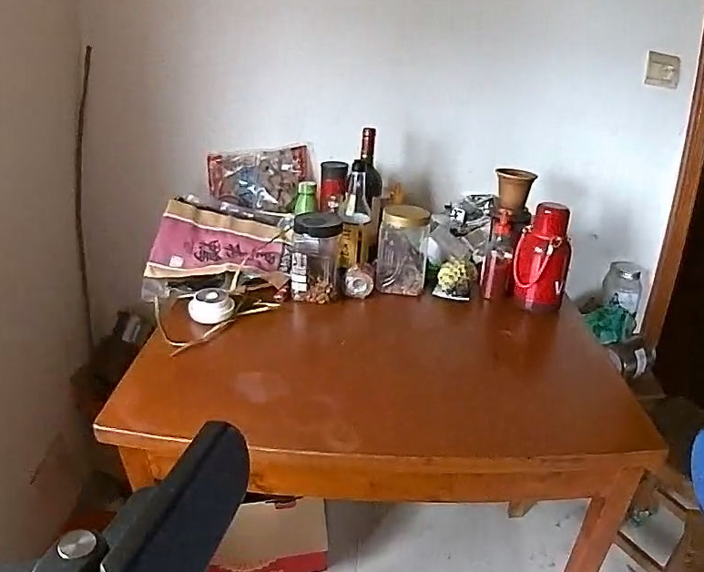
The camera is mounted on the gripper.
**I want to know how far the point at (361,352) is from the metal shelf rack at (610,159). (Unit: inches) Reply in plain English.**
The camera can't see the metal shelf rack from here.

**For this image, is the camera closer to the point at (303,28) or not, when compared with the wooden table at (379,414)?**
no

